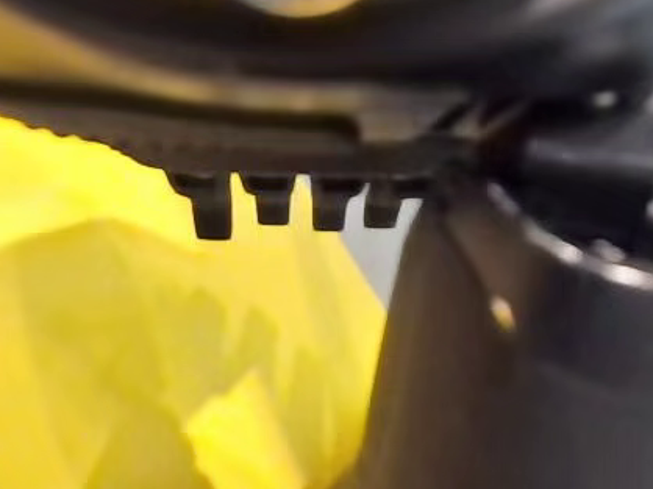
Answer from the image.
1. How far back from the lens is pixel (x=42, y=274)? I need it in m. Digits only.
0.151
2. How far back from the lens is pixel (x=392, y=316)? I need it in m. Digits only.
0.066
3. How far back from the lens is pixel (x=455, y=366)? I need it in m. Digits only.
0.054
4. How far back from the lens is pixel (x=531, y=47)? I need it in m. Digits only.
0.048
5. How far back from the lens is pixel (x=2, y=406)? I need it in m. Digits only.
0.120
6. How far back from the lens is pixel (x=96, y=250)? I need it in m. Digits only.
0.173
